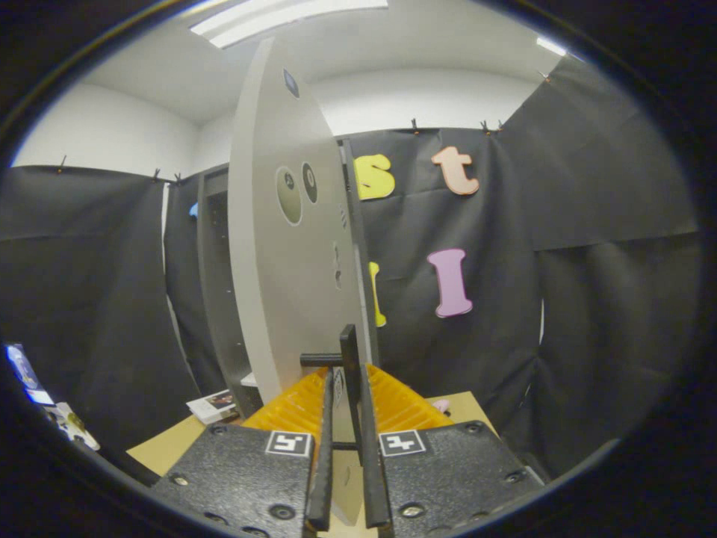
> What is the distance between the surface at (429, 279) and the surface at (493, 261), measured point to point? Tell me briefly.
Just about 31.7cm.
> how far is the surface at (391, 354) from the small booklet seen at (214, 406) in real life
Tell me briefly.
roughly 76.1cm
> i need the depth for the small booklet seen at (214, 406)
Tell me briefly.
Looks like 62.9cm.
> please estimate depth for the surface at (455, 302)
Tell me briefly.
96.4cm.
> How far does the surface at (429, 279) lie from the point of view of this shot? Tell me briefly.
Around 98.5cm.
> If I'm looking through this camera, how far away is the surface at (457, 190)? Tell me briefly.
About 99.5cm from the camera.
